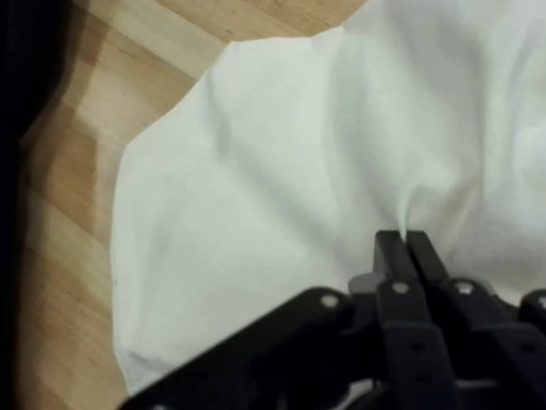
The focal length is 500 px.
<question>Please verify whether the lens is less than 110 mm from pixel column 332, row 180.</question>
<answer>nope</answer>
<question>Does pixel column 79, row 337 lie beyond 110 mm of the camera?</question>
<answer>yep</answer>
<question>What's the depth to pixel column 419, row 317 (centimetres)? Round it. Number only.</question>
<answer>11</answer>
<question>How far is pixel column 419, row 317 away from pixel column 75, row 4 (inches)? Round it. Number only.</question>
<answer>12</answer>
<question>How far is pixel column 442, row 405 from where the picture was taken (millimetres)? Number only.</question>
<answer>76</answer>
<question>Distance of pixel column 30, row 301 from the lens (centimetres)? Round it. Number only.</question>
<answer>30</answer>
